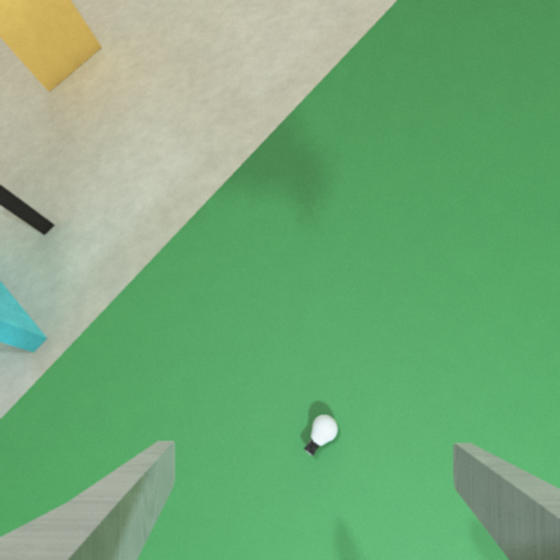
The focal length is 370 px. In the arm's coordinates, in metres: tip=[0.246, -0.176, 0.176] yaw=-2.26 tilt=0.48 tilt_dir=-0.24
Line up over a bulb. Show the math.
Bulb: pixel (321, 433)
Going straight down, the gripper lands at: (352, 462)
Error right in the picture ≈ -0.023 m
Error up in the picture ≈ 0.024 m
Picture right, in the arm's axes = (cos(yaw), sin(yaw)) = (cos(-2.26), sin(-2.26)) = (-0.636, -0.772)
Picture up, in the arm's axes = (-sin(yaw), cos(yaw)) = (0.772, -0.636)
Move = error right × picture right + error up × picture up = -0.023 × (-0.636, -0.772) + 0.024 × (0.772, -0.636) = (0.033, 0.002) m
Goal = tip + move = (0.246, -0.176) + (0.033, 0.002) = (0.279, -0.174) m
Length of the move = √(0.033² + 0.002²) = 0.033 m
Already lined up (within 0.02 m)? 0.033 ≥ 0.02, so no
